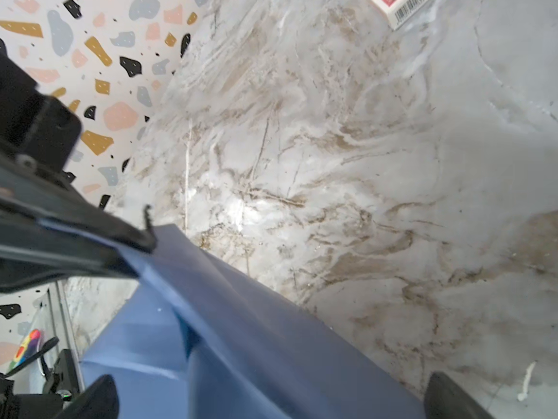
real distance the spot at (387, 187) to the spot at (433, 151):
38 mm
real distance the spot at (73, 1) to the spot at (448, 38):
591 mm
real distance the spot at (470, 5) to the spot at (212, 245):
301 mm
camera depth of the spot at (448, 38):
250 mm
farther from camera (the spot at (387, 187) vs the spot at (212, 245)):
the spot at (212, 245)
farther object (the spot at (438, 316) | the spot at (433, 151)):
the spot at (433, 151)
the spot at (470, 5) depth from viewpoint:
248 mm
